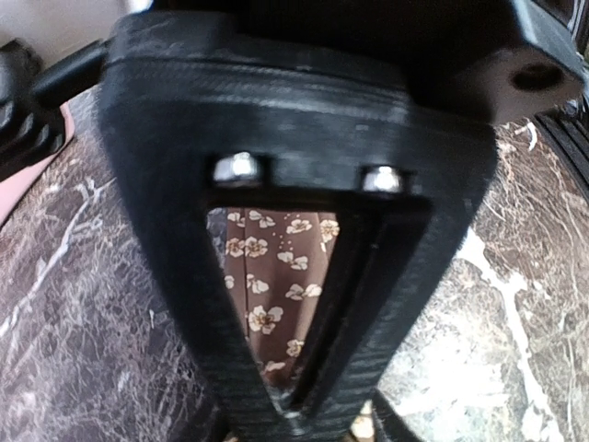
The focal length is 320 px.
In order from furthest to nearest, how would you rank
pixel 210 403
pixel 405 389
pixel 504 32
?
pixel 405 389 → pixel 210 403 → pixel 504 32

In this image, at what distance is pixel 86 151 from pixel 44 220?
0.245 feet

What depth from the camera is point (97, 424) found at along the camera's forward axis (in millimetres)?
88

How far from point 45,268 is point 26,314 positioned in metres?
0.03

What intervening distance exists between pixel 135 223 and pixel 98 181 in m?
0.18

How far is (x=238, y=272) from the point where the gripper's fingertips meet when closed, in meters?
0.06

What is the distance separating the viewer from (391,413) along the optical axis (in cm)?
6.4

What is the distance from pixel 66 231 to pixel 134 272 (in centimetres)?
6.4

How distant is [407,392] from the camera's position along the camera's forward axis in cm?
9.5

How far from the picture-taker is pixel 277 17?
34mm

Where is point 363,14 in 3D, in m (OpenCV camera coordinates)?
(0.009, -0.026, 0.032)

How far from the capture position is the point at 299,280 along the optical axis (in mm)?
121

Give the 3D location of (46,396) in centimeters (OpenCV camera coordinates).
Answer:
(-10.1, 7.3, 9.2)

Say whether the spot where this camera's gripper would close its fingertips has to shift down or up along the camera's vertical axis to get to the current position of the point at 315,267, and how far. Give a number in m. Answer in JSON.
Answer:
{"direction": "up", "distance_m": 0.036}

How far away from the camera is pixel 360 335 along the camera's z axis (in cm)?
5.2

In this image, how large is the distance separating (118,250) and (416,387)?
148 millimetres

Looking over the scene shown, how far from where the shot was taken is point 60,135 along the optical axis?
0.06 meters

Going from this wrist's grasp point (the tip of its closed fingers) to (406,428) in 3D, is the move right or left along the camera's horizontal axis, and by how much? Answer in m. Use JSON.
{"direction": "right", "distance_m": 0.025}

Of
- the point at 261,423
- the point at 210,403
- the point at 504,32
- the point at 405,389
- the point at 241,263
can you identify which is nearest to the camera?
the point at 504,32

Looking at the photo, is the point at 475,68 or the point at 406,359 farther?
the point at 406,359

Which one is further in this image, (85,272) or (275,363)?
(85,272)

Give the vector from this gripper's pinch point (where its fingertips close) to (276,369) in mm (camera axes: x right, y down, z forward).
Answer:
(-6, -4, 7)

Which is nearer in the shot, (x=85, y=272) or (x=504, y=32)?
(x=504, y=32)

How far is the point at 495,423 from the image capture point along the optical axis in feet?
0.27

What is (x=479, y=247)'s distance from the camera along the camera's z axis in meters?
0.13

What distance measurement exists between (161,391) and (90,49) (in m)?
0.11

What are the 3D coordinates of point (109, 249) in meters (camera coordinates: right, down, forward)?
(-0.091, 0.014, 0.145)
